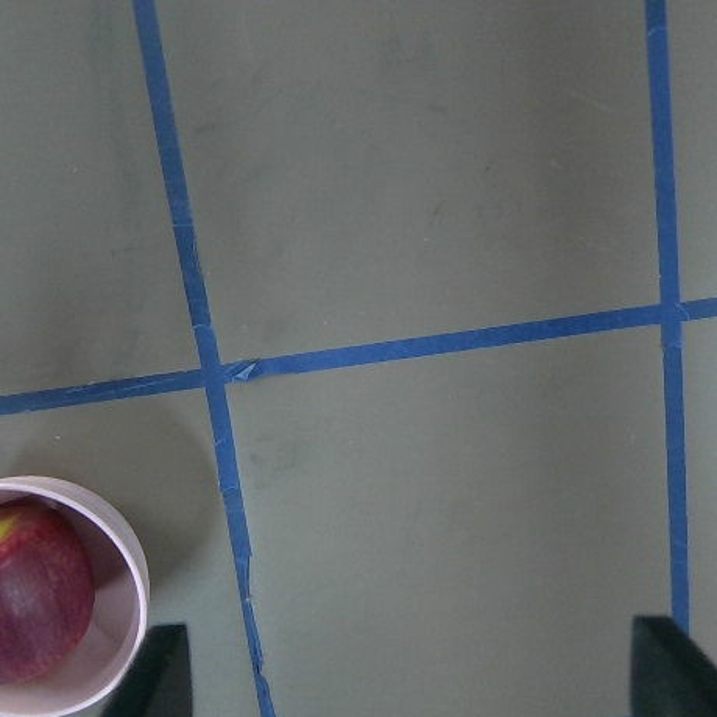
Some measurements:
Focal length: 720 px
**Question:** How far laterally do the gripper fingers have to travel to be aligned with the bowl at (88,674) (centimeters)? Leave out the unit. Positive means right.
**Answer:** -14.3

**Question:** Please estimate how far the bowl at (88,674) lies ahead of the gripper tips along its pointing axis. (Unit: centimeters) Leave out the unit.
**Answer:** 18.2

